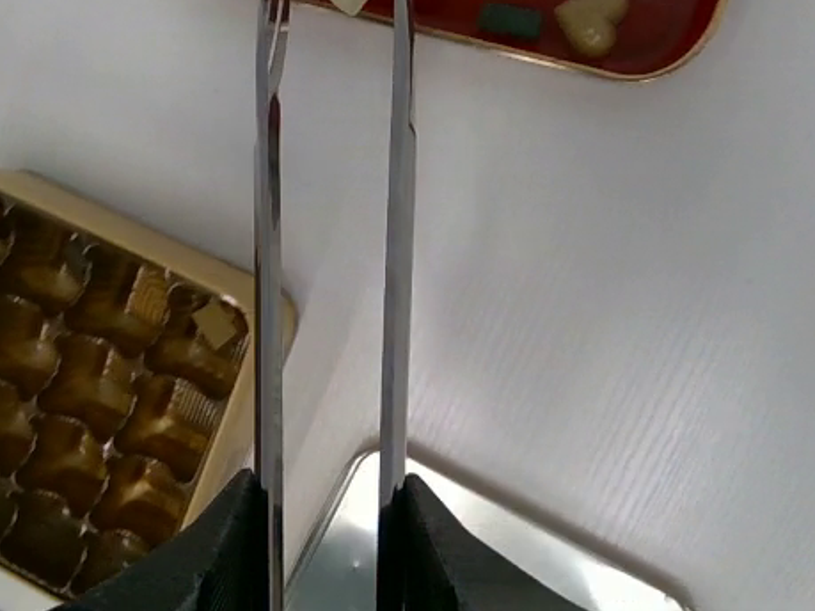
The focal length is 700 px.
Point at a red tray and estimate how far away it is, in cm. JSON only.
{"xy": [673, 15], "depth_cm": 27.3}
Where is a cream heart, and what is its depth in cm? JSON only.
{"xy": [586, 18], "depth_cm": 27.3}
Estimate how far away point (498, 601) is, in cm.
8.0
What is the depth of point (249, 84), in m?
0.32
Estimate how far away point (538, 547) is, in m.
0.33
